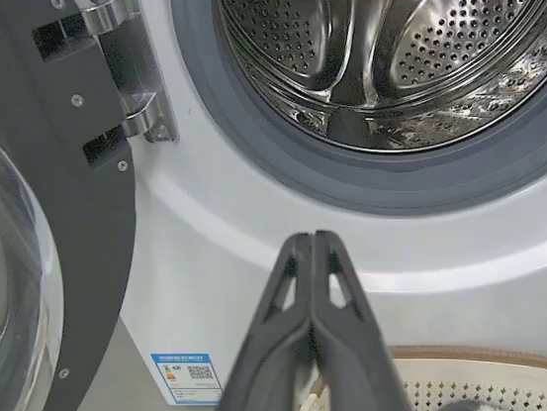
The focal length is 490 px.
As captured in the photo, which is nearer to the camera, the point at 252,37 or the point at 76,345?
the point at 76,345

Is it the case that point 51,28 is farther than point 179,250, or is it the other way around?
point 179,250

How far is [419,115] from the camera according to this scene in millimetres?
490

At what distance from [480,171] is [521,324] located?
17.9cm

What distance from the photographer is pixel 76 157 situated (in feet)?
1.14

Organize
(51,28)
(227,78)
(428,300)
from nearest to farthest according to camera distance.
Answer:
(51,28) → (227,78) → (428,300)

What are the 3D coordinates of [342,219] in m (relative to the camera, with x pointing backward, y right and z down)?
(-0.455, 0.066, 0.013)

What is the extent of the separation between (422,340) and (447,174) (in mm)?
185

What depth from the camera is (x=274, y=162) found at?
0.44m

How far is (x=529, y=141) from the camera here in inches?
15.79

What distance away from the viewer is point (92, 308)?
0.38 m

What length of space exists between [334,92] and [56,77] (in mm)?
270

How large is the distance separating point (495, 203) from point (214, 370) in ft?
1.24

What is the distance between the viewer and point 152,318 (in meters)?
0.55

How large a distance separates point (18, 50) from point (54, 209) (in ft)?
0.33

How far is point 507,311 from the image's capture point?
466mm

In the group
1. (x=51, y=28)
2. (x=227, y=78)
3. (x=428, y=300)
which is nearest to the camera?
(x=51, y=28)

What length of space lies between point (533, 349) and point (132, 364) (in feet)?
1.82

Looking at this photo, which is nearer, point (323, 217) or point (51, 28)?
point (51, 28)

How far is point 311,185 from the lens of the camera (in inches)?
17.52

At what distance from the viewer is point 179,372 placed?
600mm

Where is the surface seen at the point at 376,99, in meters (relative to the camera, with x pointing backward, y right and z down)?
(-0.503, 0.107, -0.109)

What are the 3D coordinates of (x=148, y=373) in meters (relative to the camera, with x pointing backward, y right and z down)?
(-0.719, -0.183, 0.248)
